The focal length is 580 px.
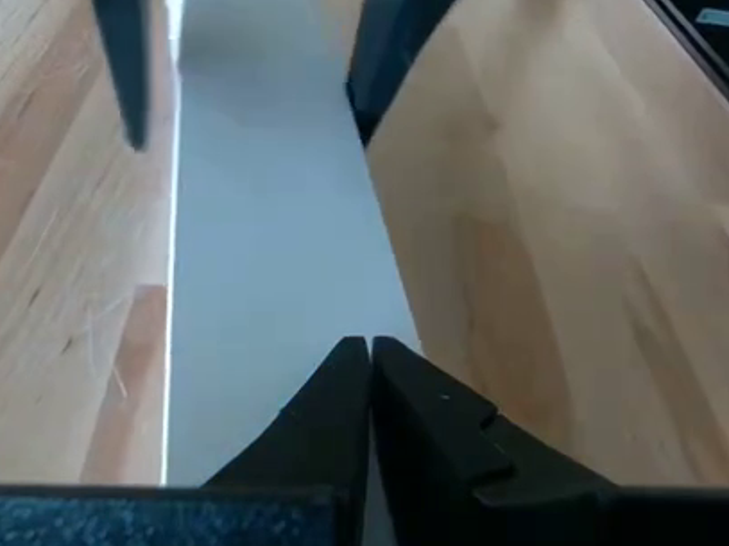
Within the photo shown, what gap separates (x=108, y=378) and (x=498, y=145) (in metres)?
0.140

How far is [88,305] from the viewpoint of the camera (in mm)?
136

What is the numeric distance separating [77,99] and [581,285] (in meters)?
0.164

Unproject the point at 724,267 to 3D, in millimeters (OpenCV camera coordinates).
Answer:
(104, -2, 178)

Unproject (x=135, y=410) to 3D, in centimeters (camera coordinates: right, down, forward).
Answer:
(-5.0, 3.0, 12.2)

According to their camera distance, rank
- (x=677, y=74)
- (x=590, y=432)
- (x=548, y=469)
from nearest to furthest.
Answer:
(x=548, y=469), (x=590, y=432), (x=677, y=74)

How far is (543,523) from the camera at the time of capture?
0.044 metres

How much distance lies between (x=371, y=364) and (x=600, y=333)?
86 mm

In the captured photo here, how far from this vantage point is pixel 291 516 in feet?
0.112

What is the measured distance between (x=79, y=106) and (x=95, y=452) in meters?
0.115

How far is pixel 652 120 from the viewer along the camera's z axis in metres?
0.218

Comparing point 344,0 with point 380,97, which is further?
point 344,0

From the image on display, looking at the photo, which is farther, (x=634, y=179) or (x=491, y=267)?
(x=634, y=179)

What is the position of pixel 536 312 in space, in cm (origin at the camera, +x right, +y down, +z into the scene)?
(4.5, 1.0, 15.8)

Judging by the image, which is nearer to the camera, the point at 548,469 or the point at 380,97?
the point at 548,469

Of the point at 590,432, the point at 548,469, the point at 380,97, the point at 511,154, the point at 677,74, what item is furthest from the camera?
the point at 677,74

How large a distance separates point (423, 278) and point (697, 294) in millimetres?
78

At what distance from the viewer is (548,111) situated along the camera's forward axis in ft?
0.696

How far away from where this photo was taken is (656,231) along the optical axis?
18.3cm

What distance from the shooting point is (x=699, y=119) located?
223 mm

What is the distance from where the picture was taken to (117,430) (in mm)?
119

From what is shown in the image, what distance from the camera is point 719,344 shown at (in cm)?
16.1

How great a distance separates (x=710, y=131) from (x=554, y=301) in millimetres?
111
